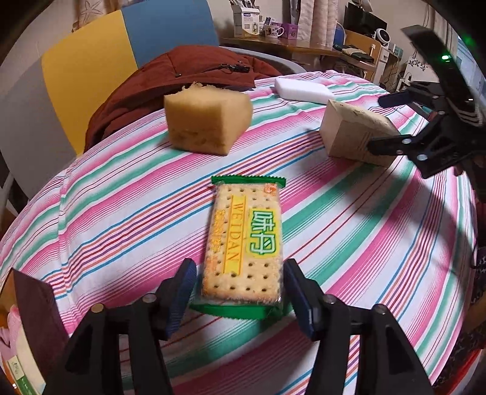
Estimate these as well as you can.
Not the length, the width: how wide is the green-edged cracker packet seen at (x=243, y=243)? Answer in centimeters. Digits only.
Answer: 4.9
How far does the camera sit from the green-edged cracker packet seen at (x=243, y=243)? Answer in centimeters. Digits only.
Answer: 11.7
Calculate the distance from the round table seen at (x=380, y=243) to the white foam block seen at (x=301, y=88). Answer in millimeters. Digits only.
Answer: 257
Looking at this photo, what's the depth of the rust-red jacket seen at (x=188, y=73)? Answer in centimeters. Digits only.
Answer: 24.0
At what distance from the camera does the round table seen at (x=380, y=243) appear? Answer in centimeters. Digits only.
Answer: 12.8
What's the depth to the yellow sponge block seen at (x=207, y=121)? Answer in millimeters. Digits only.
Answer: 155
